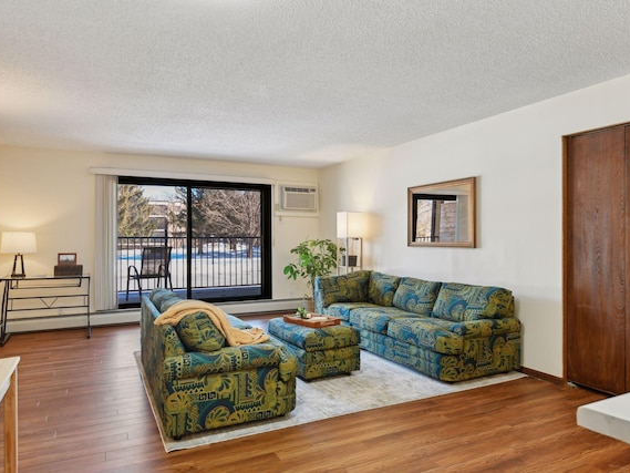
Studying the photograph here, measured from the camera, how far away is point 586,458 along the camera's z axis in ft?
8.16

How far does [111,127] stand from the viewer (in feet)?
15.3

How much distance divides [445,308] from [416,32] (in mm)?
2696

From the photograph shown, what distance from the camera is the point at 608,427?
94cm

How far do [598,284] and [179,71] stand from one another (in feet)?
12.0

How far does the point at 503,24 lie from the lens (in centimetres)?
248

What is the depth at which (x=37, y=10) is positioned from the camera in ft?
7.36

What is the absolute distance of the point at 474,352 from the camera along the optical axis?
148 inches

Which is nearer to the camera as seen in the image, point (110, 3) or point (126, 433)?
point (110, 3)

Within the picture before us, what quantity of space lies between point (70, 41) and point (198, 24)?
2.80 ft

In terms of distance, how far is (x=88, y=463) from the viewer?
92.4 inches

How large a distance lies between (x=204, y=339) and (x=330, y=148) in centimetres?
376

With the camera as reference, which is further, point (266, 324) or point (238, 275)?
point (238, 275)

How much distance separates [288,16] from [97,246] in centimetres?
487

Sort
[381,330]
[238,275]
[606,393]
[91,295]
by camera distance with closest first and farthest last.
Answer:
[606,393], [381,330], [91,295], [238,275]

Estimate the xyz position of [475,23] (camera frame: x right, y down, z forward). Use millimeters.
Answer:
(908, -1205, 2466)

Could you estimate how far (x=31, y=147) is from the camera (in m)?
5.70

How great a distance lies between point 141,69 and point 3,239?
11.5 ft

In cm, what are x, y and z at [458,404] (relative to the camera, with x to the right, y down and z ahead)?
(107, 126, 325)

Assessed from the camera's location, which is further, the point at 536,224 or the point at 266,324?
the point at 266,324

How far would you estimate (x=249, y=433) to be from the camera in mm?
2728

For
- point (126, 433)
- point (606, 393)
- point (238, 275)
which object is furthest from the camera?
point (238, 275)

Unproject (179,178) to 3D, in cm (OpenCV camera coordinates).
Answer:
(-208, -89, 660)
